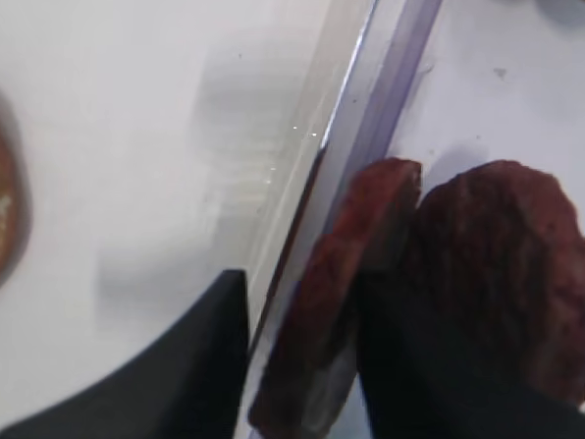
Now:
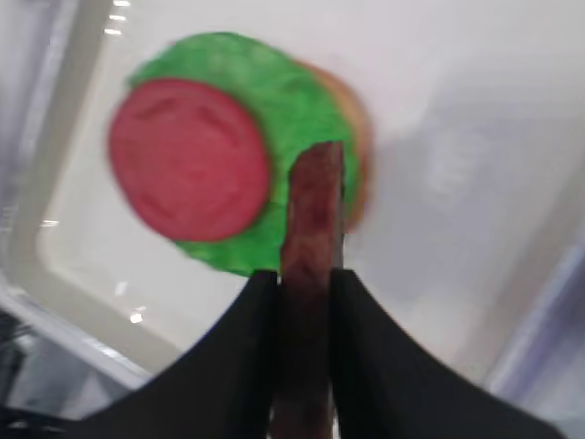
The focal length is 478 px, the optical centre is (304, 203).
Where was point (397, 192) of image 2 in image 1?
[67, 195]
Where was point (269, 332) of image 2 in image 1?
on the gripper
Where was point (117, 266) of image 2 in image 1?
out of view
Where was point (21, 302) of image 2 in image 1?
out of view
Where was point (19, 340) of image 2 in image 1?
out of view
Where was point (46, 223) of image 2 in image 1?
out of view
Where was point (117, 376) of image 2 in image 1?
out of view
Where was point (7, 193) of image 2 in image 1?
out of view
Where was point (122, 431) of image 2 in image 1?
on the gripper
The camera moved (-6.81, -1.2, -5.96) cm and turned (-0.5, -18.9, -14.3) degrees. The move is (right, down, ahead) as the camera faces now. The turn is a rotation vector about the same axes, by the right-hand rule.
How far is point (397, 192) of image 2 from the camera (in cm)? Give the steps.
Same point in image 1: (67, 195)
Lens distortion: small
Corrected for the turn = (67, 195) rotated by (0.5, 18.9, 14.3) degrees = (248, 158)
Disparity in x = 248 - 397 = -149 px
Pixels from centre = 248 - 304 = -56 px
Depth = (focal length * move right - pixels from centre * move ahead) / disparity = (478 * (-6.81) - (-56) * (-5.96)) / (-149) = (-3255.18 - 333.76) / (-149) = -3588.94 / (-149) = 24.1 cm
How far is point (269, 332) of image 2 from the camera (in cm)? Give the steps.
Same point in image 1: it moves with the camera, so can't triangulate
Depth by eye ~ 9.7 cm
